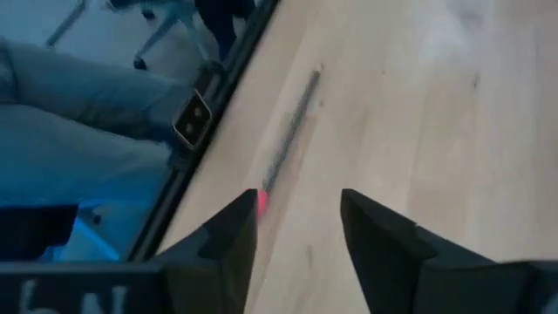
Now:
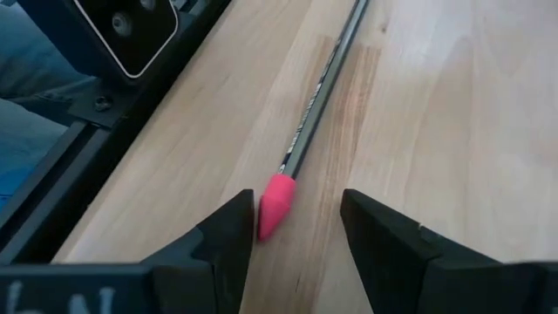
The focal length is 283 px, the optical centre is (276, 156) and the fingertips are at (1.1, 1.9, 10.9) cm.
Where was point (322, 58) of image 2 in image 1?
[285, 125]
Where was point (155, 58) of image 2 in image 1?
[203, 136]
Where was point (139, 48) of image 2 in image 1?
[196, 134]
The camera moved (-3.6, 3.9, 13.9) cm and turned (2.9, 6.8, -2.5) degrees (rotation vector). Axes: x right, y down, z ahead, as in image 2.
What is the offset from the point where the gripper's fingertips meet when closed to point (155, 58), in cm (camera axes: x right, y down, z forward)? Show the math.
Match in image 1: (203, 136)
Lens distortion: small
Without the rotation = (203, 136) rotated by (-2.9, -6.8, 2.5) degrees = (167, 146)
Parallax in y = 146 - 58 = 88 px
Pixels from centre = 146 - 156 = -10 px
Depth = (focal length · move down - pixels from centre · move ahead) / parallax = (283 · 3.9 - (-10) · 13.9) / 88 = (1103.7 - (-139)) / 88 = 1242.7 / 88 = 14.1 cm
Right of the camera = (x - centre x) · depth / focal length = (155 - 276) · 14.1 / 283 = -6.0 cm
Down from the camera = (y - centre y) · depth / focal length = (58 - 156) · 14.1 / 283 = -4.9 cm
Offset = (right, down, depth) - fingertips = (-6.0, -4.9, 14.1) - (1.1, 1.9, 10.9) = (-7.1, -6.8, 3.2) cm
Between the fingers? no
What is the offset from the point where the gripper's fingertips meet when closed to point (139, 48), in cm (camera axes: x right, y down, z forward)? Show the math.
Match in image 1: (196, 134)
Lens distortion: small
Without the rotation = (196, 134) rotated by (-2.9, -6.8, 2.5) degrees = (159, 143)
Parallax in y = 143 - 48 = 95 px
Pixels from centre = 143 - 156 = -13 px
Depth = (focal length · move down - pixels from centre · move ahead) / parallax = (283 · 3.9 - (-13) · 13.9) / 95 = (1103.7 - (-180.7)) / 95 = 1284.4 / 95 = 13.5 cm
Right of the camera = (x - centre x) · depth / focal length = (139 - 276) · 13.5 / 283 = -6.5 cm
Down from the camera = (y - centre y) · depth / focal length = (48 - 156) · 13.5 / 283 = -5.2 cm
Offset = (right, down, depth) - fingertips = (-6.5, -5.2, 13.5) - (1.1, 1.9, 10.9) = (-7.6, -7.1, 2.6) cm
Between the fingers? no
